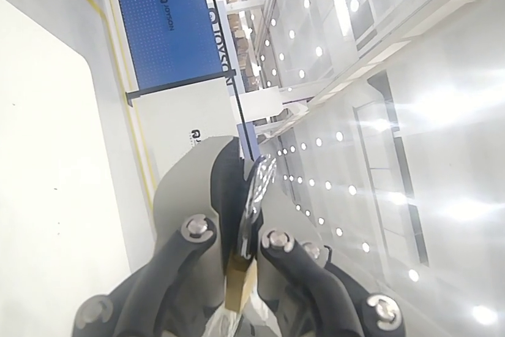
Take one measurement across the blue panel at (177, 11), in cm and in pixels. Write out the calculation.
True size ≈ 94.7 cm
Endpoints: (124, 24), (207, 5)
Size in the image = √((207 − 124)² + (24 − 5)²) = 85 px
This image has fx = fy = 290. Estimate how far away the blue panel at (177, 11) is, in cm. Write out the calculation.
Distance = focal length × true size ÷ size in the image = 290 × 94.7 ÷ 85 = 323.1 cm
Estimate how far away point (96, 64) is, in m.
2.556
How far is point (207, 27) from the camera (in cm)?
325.4
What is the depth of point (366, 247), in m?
6.795
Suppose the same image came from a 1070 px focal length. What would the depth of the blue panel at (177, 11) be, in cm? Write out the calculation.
Distance = focal length × true size ÷ size in the image = 1070 × 94.7 ÷ 85 = 1192.1 cm
